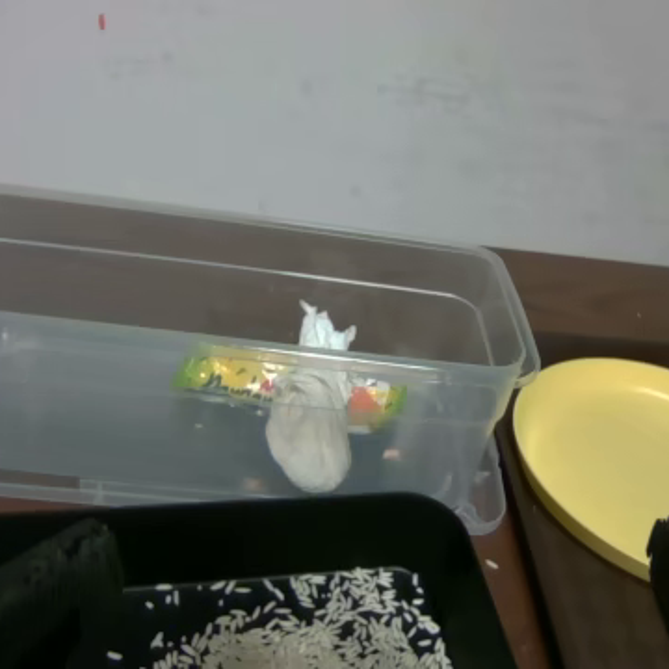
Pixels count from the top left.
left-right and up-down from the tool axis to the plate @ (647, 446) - right by 17 cm; down by 16 cm
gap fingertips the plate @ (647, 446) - 33 cm
